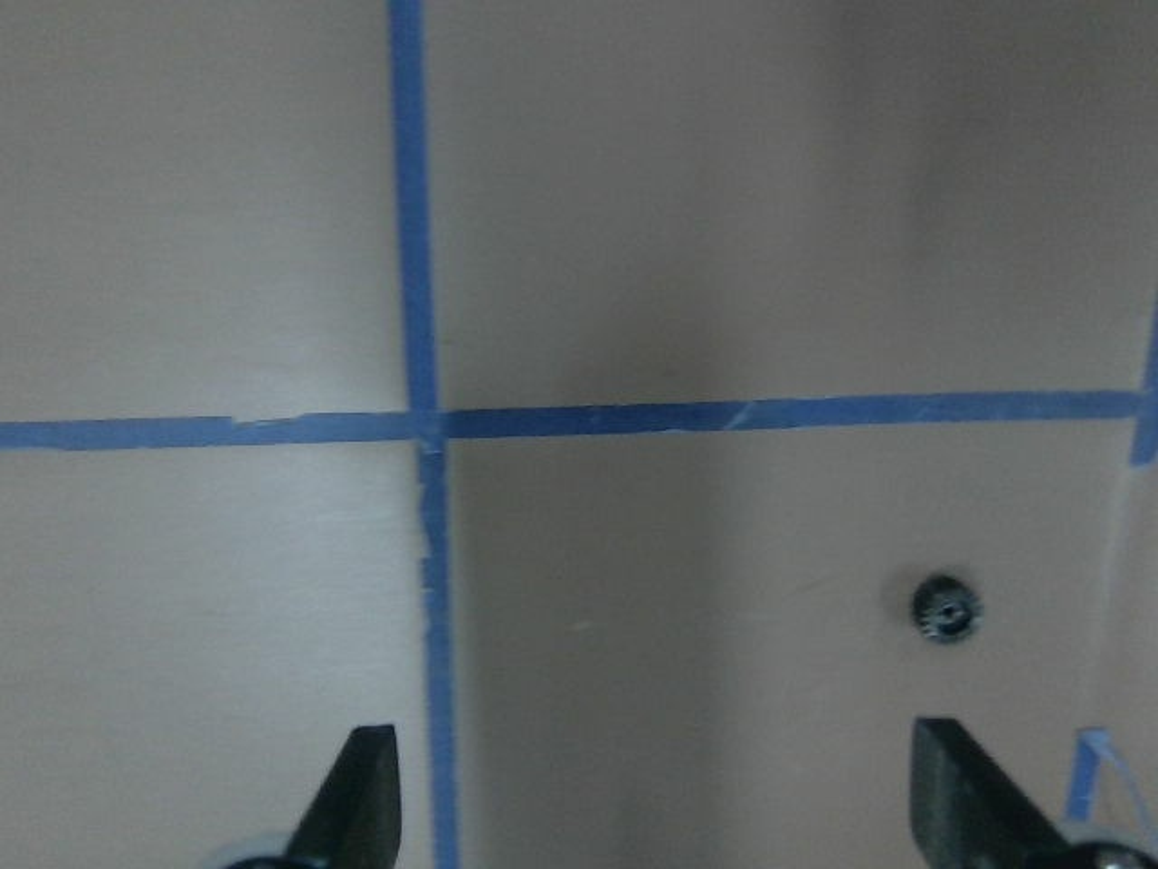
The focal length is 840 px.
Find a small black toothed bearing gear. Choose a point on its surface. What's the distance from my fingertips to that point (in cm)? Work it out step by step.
Where the fingertips would meet: pixel (649, 738), depth ≈ 16.0 cm
Small black toothed bearing gear: pixel (947, 607), depth ≈ 29.8 cm
Ahead = object depth - fingertip depth = 29.8 - 16.0 = 13.8 cm
Right of the fingertips ≈ 11.6 cm
Down from the fingertips ≈ 0.3 cm
Distance = √(ahead² + right² + down²) = √(13.8² + 11.6² + 0.3²) = 18.0 cm
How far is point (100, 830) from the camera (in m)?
0.315
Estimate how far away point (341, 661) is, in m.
0.300
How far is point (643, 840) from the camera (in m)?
0.321
